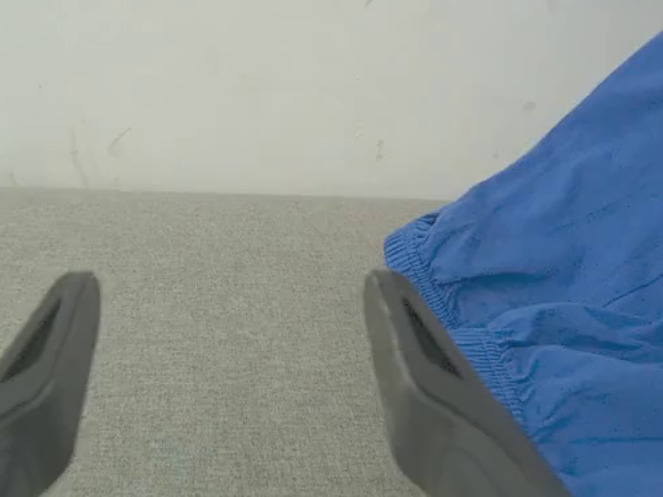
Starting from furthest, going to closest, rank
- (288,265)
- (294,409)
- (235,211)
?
(235,211)
(288,265)
(294,409)

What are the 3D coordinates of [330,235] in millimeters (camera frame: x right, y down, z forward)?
(-2, -7, 405)

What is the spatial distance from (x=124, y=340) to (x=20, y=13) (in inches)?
12.43

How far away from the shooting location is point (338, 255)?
0.383m

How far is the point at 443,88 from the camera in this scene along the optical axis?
562mm

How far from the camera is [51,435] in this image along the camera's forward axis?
0.078 m

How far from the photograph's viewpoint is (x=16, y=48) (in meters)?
0.480

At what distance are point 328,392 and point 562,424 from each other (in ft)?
0.293

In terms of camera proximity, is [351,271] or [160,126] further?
[160,126]

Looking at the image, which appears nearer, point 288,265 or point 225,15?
point 288,265

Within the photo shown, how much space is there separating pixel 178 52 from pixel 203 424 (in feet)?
1.123

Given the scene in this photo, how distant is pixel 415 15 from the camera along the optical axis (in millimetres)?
522

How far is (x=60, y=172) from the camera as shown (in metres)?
0.546

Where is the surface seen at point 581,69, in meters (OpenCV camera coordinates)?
(0.210, -0.152, 0.574)

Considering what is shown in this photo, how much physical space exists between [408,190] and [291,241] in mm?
245

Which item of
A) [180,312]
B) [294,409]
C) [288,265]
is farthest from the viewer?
[288,265]

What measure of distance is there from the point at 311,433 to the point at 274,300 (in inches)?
3.39

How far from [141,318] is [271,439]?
93 millimetres

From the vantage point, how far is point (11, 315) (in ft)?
0.978

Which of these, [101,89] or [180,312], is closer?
[180,312]

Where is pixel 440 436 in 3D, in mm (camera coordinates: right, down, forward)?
(12, 22, 79)

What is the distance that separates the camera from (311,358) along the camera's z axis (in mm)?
296

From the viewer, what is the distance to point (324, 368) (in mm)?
291
